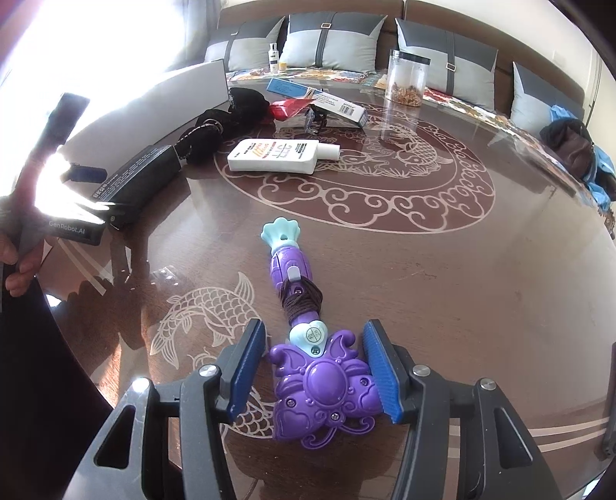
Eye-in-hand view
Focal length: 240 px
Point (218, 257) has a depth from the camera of 15.8 centimetres.
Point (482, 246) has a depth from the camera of 16.3 centimetres.
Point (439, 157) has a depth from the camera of 24.5 centimetres.
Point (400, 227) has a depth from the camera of 17.3 centimetres.
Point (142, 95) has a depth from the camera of 21.6 centimetres.
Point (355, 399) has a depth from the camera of 9.1 centimetres.
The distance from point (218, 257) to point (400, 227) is 13.6 centimetres.
